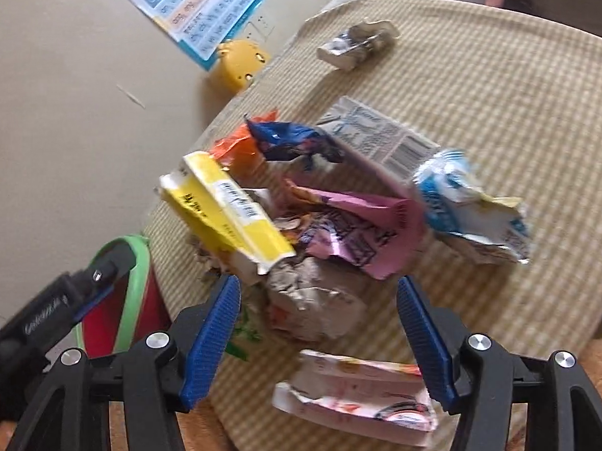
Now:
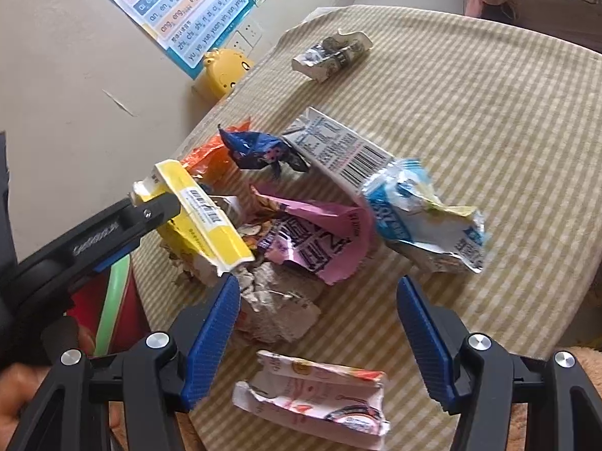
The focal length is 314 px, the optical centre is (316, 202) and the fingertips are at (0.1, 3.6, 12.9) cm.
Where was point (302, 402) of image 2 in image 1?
[349, 401]
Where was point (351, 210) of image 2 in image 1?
[399, 202]
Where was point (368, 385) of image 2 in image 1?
[417, 381]
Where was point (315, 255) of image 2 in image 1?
[360, 248]
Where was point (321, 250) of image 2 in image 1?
[366, 243]
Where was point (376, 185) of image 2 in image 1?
[425, 176]
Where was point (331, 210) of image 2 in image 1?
[376, 202]
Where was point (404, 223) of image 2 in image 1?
[453, 215]
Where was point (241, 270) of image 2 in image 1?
[283, 266]
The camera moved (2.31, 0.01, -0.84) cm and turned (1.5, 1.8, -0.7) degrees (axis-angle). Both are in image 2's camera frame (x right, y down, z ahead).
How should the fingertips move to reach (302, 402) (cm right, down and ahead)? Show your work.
In image 1: (349, 401)
Lens distortion: too large to triangulate
Estimated depth ~ 17.6 cm
Right of the camera ~ -0.9 cm
Down from the camera ~ 13.1 cm
From the fingertips = (right, down, depth) - fingertips = (-0.9, 13.1, 17.6) - (0.1, 3.6, 12.9) = (-1.0, 9.5, 4.7) cm
Would closing now pinch that exact spot? no
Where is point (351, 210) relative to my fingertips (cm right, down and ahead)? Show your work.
In image 1: (399, 202)
Lens distortion: small
Corrected for the turn = (399, 202) rotated by (-1.5, -1.8, 0.7) degrees = (389, 211)
Parallax in x = 389 - 351 = 38 px
Pixels from centre = 389 - 316 = 73 px
Depth = (focal length * move right - pixels from centre * move ahead) / parallax = (314 * 2.31 - 73 * (-0.84)) / 38 = (725.34 - (-61.32)) / 38 = 786.66 / 38 = 20.7 cm
Right of the camera = (x - centre x) * depth / focal length = (351 - 316) * 20.7 / 314 = 2.3 cm
Down from the camera = (y - centre y) * depth / focal length = (210 - 202) * 20.7 / 314 = 0.5 cm
From the fingertips = (right, down, depth) - fingertips = (2.3, 0.5, 20.7) - (0.1, 3.6, 12.9) = (2.2, -3.1, 7.8) cm
Would closing now pinch that exact spot? no
